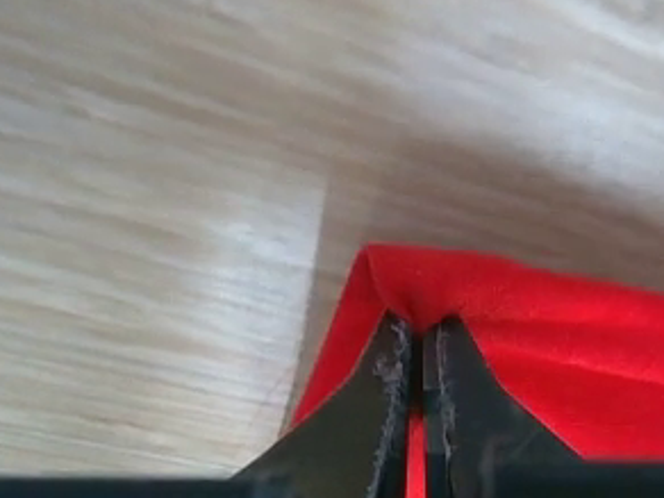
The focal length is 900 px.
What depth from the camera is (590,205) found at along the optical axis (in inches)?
7.20

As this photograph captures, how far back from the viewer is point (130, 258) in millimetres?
179

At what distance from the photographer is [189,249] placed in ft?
0.587

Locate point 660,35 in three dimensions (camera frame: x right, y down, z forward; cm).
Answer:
(6.4, -4.2, 16.7)

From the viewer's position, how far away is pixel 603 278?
0.191 meters

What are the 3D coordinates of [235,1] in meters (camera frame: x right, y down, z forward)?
(-0.017, -0.043, 0.158)

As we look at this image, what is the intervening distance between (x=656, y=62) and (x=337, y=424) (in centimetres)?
11.2

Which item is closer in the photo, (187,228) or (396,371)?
(396,371)

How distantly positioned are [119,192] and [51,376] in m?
0.043

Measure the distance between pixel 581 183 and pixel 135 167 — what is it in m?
0.088

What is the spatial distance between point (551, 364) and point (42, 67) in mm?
121

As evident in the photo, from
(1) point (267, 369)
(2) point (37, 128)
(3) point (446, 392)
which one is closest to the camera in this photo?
(3) point (446, 392)

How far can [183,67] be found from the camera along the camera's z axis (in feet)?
0.534

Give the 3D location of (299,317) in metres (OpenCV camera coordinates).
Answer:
(-0.006, 0.014, 0.188)

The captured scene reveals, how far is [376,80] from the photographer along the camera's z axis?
0.547ft

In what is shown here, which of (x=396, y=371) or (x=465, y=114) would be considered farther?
(x=465, y=114)

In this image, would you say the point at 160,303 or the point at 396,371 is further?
the point at 160,303

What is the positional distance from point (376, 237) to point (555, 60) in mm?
50

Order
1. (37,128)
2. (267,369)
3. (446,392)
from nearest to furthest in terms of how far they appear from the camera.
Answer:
1. (446,392)
2. (37,128)
3. (267,369)

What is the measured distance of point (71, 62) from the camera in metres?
0.161

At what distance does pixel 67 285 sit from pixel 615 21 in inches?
4.63

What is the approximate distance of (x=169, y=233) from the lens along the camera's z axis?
177 millimetres

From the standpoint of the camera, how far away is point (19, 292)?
0.180 meters
